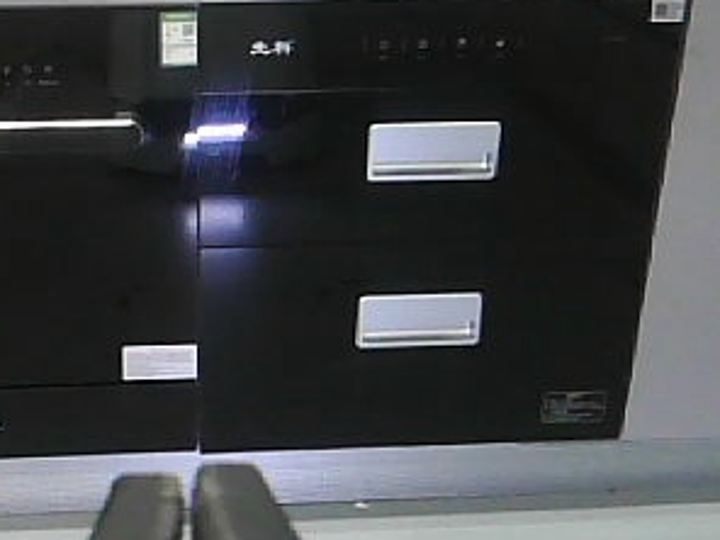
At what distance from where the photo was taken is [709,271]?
5.491 ft

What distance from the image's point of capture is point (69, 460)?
1.611 meters

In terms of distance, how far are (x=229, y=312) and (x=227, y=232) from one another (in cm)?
11.5

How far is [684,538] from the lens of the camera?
1738mm

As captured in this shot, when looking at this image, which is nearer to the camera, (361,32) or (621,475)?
(361,32)

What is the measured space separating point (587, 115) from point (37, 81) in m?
0.675

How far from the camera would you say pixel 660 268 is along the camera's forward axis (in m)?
1.658

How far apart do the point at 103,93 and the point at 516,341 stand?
650 millimetres

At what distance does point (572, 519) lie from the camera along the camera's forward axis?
5.776ft

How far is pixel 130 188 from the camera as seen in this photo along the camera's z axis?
1.460 metres

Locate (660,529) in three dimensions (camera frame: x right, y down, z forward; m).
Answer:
(0.406, 0.357, 1.759)

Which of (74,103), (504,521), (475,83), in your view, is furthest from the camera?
(504,521)

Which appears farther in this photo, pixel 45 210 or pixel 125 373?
pixel 125 373

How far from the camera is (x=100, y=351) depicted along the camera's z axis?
5.074 feet

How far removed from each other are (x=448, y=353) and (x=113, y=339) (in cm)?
45.1

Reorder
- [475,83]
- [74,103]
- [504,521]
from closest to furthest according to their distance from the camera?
[74,103] < [475,83] < [504,521]

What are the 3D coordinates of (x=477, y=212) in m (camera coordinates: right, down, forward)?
(0.147, -0.073, 1.572)

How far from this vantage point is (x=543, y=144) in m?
1.550

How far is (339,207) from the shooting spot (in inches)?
60.31

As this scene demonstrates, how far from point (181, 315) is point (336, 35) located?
0.410m

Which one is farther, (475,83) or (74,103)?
(475,83)

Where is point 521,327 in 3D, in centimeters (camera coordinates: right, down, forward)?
(21.1, 7.6, 165.7)

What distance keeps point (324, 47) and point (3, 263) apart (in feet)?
1.573
